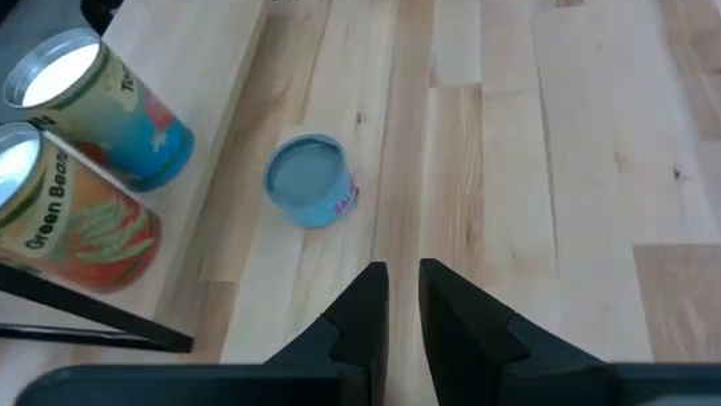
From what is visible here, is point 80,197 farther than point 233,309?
No

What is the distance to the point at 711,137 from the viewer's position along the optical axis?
28.7 centimetres

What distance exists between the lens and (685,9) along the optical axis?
0.345m

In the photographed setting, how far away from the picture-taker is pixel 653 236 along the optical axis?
0.265 m

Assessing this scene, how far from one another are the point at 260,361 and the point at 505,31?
0.341 metres

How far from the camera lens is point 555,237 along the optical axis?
0.920ft

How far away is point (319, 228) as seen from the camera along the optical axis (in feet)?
1.083

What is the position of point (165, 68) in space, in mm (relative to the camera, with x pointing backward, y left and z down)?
(-410, 186, -128)

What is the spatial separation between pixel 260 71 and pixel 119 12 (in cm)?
19.5

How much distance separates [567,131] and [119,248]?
1.046 ft

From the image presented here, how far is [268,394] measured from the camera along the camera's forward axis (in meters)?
0.035

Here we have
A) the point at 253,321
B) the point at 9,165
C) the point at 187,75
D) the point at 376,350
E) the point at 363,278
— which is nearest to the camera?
the point at 376,350

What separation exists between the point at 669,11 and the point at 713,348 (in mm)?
272

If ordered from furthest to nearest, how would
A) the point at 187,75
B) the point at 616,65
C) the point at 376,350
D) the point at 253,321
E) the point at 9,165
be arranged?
the point at 187,75 > the point at 616,65 > the point at 253,321 > the point at 9,165 > the point at 376,350

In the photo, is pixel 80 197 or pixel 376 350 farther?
pixel 80 197

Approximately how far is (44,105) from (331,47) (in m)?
0.261

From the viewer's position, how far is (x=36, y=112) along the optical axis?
25.3 centimetres

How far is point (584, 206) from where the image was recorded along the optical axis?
28.6 cm

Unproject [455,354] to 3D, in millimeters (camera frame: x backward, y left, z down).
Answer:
(-77, -17, 27)

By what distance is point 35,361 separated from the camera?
33.5 cm

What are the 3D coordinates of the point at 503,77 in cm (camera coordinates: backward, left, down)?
(-35.8, -11.9, -10.4)

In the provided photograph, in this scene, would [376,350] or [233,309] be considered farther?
[233,309]

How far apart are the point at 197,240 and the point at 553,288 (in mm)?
269
